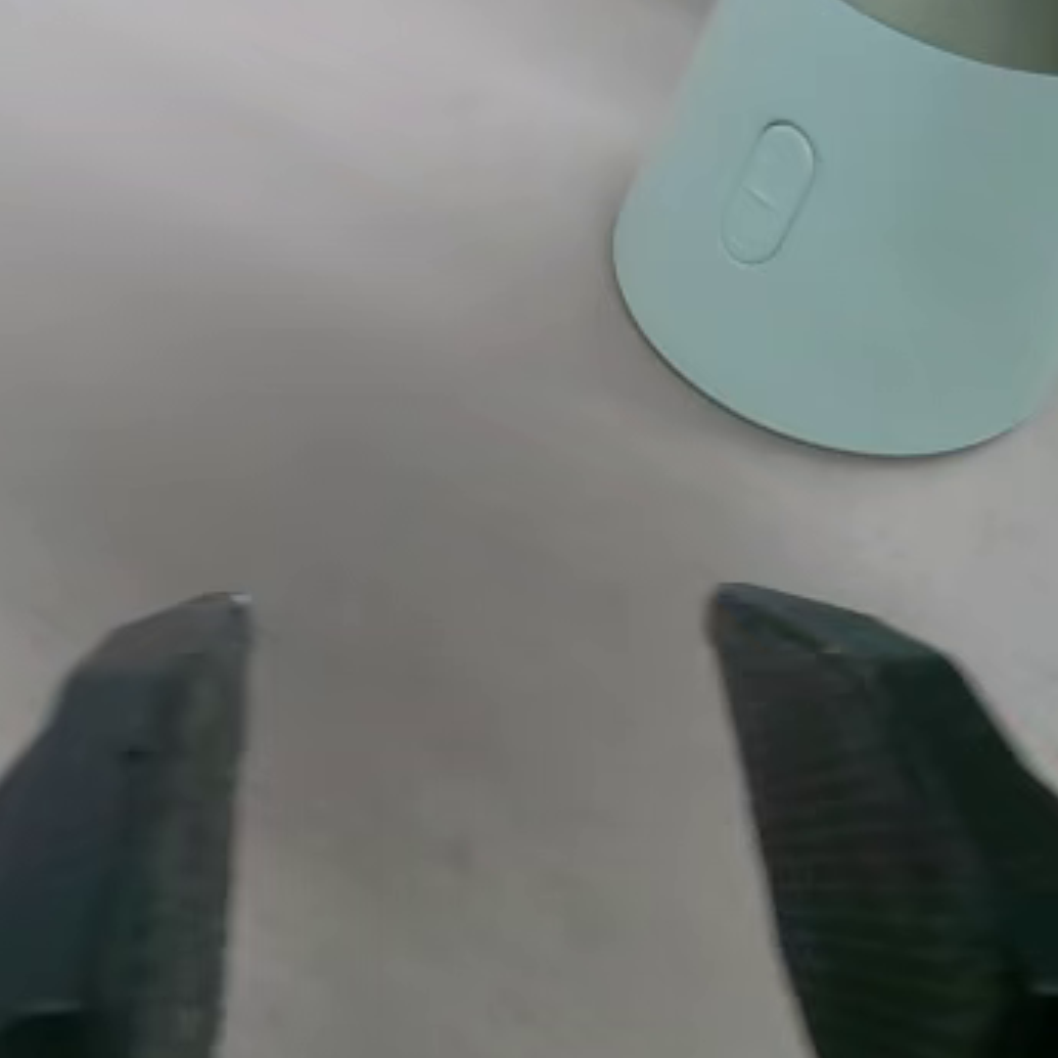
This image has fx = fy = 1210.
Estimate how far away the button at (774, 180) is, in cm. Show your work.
Actual size ≈ 2.0 cm
Opposite edges: (735, 259), (800, 130)
Apparent size = √((800 - 735)² + (259 - 130)²) = 144 px
Distance from the camera = focal length × actual size / apparent size = 1210 × 2.0 / 144 = 16.8 cm
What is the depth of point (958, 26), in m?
0.145
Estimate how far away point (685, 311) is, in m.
0.188
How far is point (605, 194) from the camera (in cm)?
21.7
